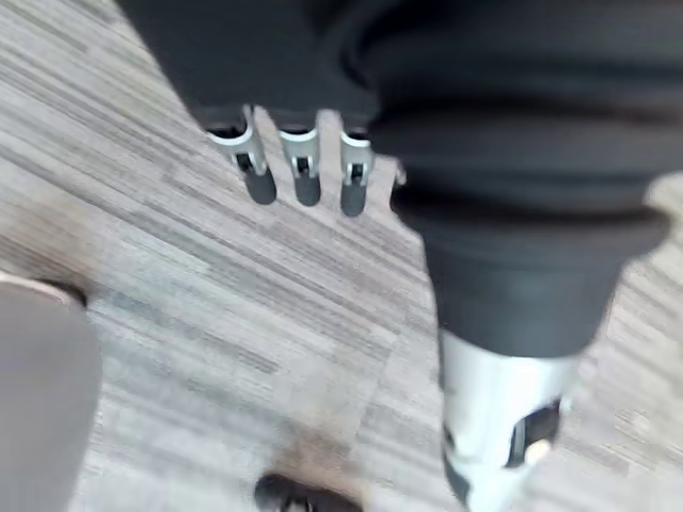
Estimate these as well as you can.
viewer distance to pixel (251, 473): 52 centimeters.
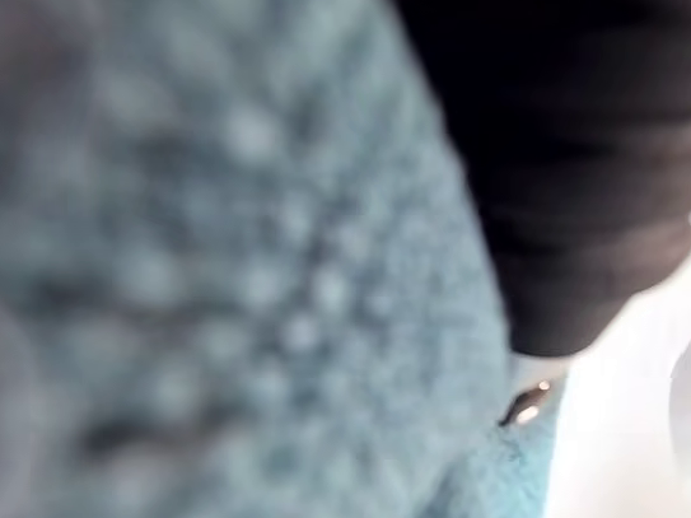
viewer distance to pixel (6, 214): 4 centimeters.
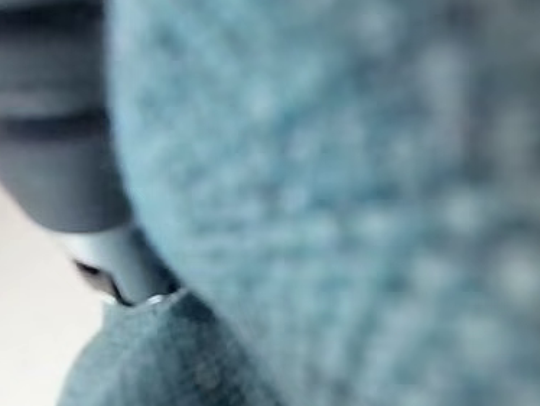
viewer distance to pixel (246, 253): 7 centimeters.
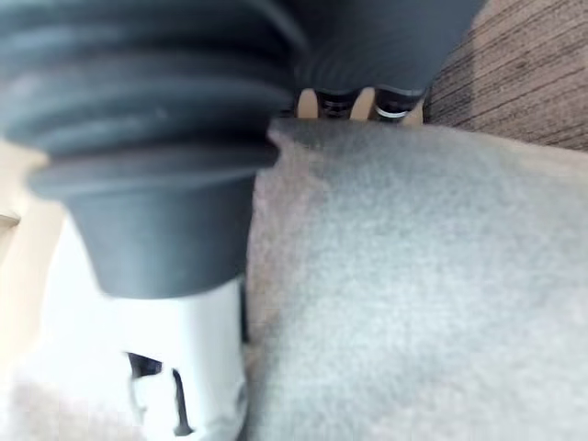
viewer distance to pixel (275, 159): 7 centimeters.
